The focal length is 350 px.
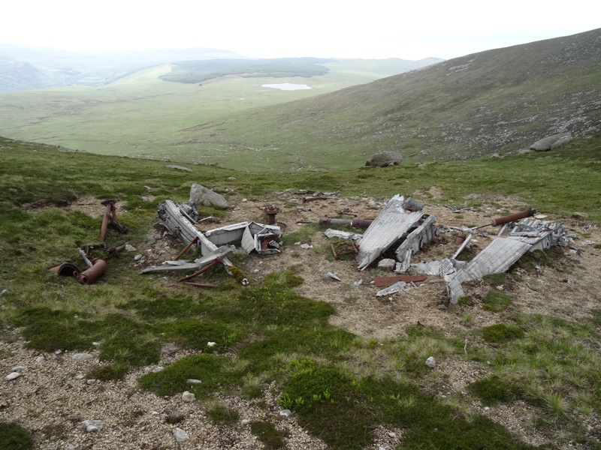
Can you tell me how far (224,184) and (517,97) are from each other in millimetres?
68678

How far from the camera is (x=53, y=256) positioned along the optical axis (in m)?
14.5

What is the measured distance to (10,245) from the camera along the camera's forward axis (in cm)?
1430

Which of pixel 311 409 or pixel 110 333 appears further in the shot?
pixel 110 333

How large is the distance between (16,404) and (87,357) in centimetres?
175

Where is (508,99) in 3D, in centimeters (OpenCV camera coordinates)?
(4376, -2641, 7319)

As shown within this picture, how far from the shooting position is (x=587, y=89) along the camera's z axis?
6259cm

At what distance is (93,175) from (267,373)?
31.5m

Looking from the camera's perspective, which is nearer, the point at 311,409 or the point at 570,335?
the point at 311,409

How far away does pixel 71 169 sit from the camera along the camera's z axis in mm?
32969

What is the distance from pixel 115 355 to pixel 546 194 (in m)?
30.9

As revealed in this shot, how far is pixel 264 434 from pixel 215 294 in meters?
7.06

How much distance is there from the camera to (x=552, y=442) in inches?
266

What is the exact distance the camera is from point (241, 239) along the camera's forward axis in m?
18.1

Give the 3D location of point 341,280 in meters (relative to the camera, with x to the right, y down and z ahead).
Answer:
(1.72, 2.35, 14.62)

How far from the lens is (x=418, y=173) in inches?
1598

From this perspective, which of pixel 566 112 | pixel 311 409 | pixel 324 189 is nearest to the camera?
pixel 311 409

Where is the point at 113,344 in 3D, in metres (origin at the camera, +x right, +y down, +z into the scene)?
(-5.10, 3.27, 9.52)

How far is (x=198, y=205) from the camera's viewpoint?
23.9m

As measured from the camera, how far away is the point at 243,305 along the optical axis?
488 inches

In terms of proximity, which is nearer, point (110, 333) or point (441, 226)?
point (110, 333)

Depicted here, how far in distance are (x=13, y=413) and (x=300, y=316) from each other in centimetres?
746

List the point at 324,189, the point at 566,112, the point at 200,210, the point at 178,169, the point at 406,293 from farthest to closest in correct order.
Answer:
the point at 566,112 > the point at 178,169 > the point at 324,189 > the point at 200,210 > the point at 406,293
